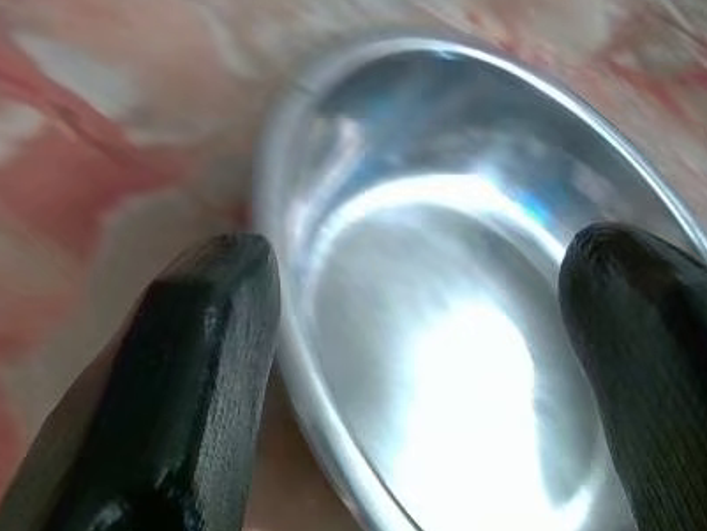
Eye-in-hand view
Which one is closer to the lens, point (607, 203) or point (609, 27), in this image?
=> point (607, 203)
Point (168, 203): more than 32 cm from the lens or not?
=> no
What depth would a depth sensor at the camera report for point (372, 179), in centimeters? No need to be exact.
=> 21
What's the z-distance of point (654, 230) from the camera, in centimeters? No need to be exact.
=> 24
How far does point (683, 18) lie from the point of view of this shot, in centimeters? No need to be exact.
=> 51
